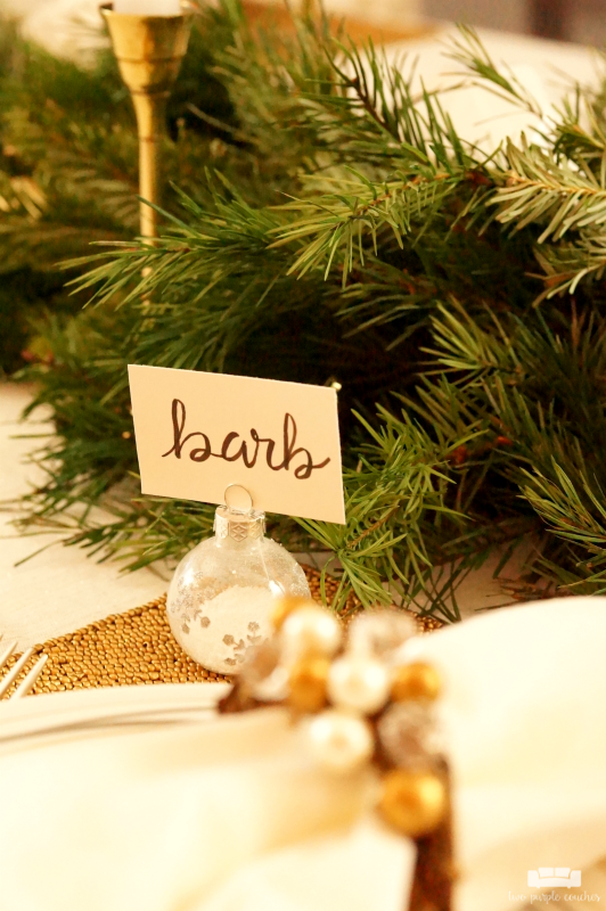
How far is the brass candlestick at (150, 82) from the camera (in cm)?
50.3
